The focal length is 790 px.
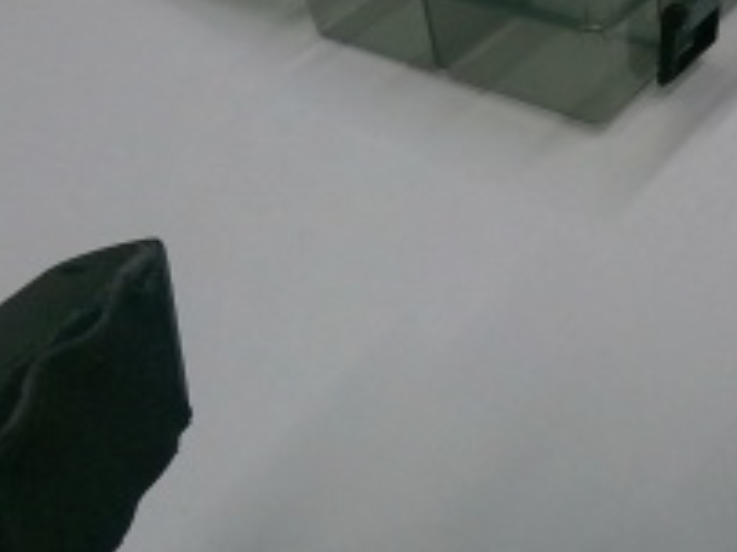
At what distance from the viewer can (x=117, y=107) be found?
29.8 cm

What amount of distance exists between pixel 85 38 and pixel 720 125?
0.256 m

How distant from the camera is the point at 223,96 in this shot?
11.33 inches

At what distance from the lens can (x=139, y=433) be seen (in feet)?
0.291

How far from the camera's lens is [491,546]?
5.77 inches

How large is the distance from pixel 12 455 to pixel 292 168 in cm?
18.4

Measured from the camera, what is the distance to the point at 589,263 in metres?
0.192

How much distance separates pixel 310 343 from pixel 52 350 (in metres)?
0.120

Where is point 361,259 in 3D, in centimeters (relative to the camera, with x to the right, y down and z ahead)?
(-0.1, -0.4, 21.2)

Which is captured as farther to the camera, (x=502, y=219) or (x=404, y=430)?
(x=502, y=219)

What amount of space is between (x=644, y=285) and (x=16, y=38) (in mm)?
294

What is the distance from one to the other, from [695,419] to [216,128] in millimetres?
184

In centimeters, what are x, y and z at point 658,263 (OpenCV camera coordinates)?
(7.1, -0.3, 18.6)

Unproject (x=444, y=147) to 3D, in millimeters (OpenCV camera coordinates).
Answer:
(24, -39, 239)

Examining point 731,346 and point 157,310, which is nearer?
point 157,310

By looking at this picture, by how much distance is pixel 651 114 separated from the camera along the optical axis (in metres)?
0.228

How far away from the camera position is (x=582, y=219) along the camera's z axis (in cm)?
20.3

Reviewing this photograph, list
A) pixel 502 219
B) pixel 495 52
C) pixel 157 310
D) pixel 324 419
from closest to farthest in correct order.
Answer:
pixel 157 310, pixel 324 419, pixel 502 219, pixel 495 52

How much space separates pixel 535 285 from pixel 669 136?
0.068 meters

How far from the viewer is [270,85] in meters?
0.286

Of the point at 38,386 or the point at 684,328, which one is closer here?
the point at 38,386

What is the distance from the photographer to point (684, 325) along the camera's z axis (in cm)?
17.2

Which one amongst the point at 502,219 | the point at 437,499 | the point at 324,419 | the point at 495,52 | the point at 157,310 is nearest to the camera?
the point at 157,310
